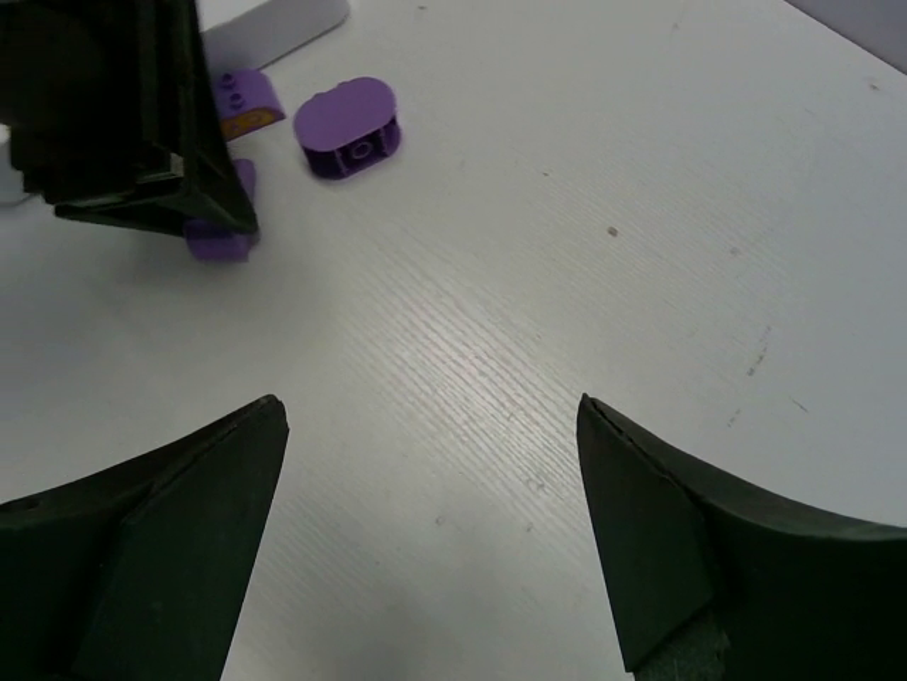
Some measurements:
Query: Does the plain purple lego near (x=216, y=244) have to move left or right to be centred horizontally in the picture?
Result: right
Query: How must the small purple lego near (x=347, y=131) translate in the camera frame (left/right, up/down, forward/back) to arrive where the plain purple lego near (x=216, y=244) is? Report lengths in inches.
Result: 3.0 left, 2.6 down and 0.1 back
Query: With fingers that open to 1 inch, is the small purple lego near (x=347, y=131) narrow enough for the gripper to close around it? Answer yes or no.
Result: no
